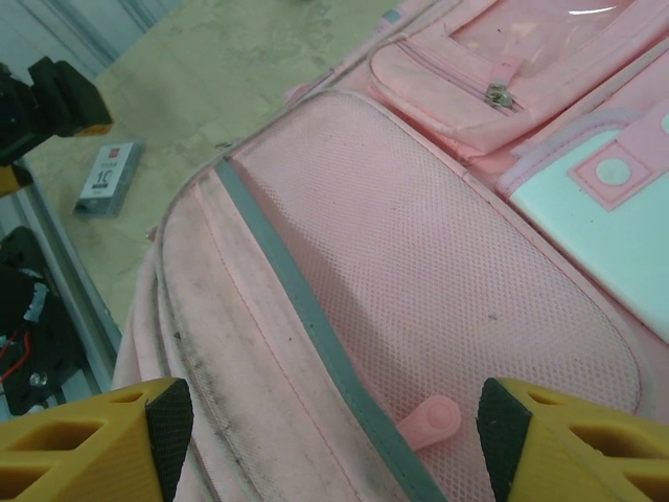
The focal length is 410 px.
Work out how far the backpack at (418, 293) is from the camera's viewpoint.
18.4 centimeters
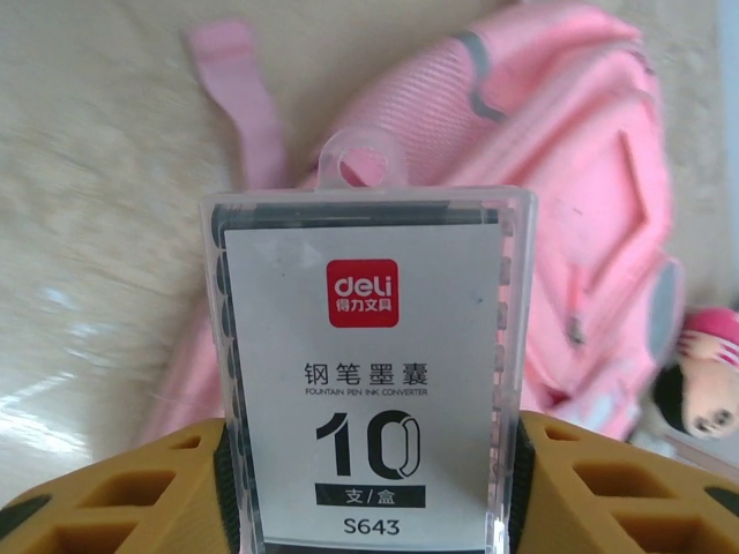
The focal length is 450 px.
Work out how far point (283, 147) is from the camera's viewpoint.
21.3 centimeters
